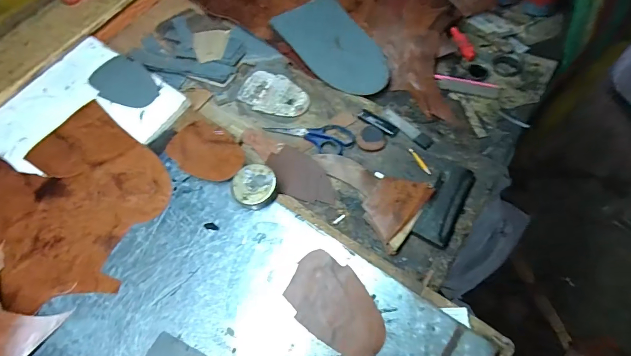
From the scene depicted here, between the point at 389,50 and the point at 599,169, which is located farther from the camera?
the point at 599,169

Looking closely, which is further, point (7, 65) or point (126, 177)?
point (7, 65)

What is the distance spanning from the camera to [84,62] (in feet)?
2.470

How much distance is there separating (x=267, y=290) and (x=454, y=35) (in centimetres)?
65.9

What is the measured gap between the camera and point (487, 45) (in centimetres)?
78.1

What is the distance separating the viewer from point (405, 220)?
0.571 metres

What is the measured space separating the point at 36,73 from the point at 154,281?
1.769 feet

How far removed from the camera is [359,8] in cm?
82.5

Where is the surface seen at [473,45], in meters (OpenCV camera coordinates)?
(0.330, -0.276, 0.750)

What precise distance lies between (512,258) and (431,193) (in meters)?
0.929

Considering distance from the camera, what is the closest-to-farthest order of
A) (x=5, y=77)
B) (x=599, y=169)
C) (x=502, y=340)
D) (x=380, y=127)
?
(x=502, y=340) < (x=380, y=127) < (x=5, y=77) < (x=599, y=169)

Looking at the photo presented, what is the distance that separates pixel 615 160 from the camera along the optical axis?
1503mm

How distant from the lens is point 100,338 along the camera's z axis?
52.5cm

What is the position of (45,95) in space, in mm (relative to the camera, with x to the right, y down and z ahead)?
(-559, -171, 734)

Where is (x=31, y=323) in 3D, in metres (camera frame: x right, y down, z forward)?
(-0.430, 0.221, 0.531)

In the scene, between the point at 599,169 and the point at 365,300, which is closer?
the point at 365,300

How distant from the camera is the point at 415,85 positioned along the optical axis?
0.738 m

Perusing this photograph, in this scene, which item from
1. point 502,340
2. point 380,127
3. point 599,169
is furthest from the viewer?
point 599,169

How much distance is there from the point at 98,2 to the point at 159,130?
0.392 m

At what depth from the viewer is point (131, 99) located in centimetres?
70.7

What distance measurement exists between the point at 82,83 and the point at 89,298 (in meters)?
0.449

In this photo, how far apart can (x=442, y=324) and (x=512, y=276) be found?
100.3 cm

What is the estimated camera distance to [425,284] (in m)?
0.533
